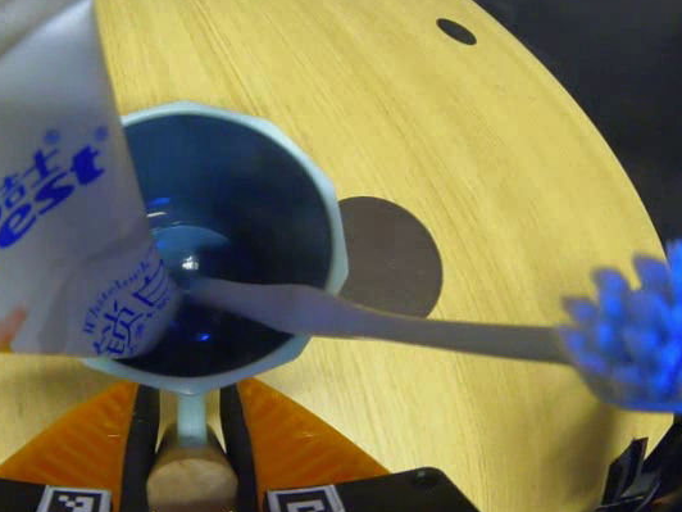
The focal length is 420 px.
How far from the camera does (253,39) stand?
263 mm

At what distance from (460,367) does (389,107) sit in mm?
195

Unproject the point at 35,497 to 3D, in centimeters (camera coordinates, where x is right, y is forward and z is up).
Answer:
(-5.3, 5.2, -5.9)

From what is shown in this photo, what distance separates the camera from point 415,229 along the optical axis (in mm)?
241

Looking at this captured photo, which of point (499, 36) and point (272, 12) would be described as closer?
point (272, 12)

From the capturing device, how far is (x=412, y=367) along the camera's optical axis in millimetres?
202

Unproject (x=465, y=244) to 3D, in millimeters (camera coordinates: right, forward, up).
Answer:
(79, 249, 6)

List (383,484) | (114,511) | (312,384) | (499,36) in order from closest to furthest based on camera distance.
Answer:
1. (114,511)
2. (383,484)
3. (312,384)
4. (499,36)

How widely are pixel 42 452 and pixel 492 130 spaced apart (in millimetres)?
351

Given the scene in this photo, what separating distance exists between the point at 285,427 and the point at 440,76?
0.323m

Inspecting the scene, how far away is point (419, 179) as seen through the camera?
0.840ft

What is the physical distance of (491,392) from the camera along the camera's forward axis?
21.7 centimetres

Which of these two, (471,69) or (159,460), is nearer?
(159,460)

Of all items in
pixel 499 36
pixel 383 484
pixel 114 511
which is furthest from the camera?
pixel 499 36

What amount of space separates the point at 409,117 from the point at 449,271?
0.409 ft

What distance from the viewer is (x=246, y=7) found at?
280 millimetres

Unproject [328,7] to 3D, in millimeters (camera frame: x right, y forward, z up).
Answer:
(10, 315, 252)

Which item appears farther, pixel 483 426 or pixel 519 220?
pixel 519 220

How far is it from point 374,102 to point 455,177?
81 millimetres

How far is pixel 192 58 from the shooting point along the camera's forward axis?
0.779ft

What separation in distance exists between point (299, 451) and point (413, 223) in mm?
173

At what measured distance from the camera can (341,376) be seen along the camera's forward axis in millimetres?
188

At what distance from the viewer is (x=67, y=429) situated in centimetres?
8.1
